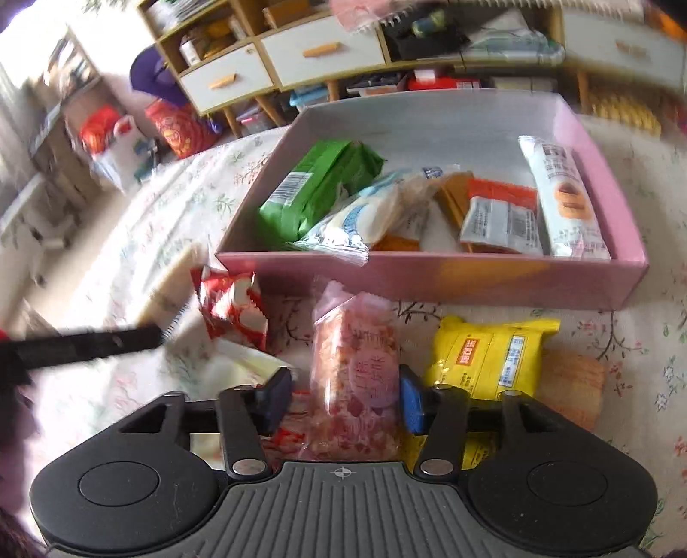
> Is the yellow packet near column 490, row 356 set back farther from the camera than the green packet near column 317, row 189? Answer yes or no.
no
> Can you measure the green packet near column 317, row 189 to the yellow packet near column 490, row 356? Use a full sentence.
The vector from the green packet near column 317, row 189 to the yellow packet near column 490, row 356 has a length of 5.6 inches.
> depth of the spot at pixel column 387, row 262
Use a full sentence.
The spot at pixel column 387, row 262 has a depth from the camera of 6.2 inches.
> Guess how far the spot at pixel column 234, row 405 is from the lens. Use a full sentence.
Looking through the camera, the spot at pixel column 234, row 405 is about 3.2 inches away.
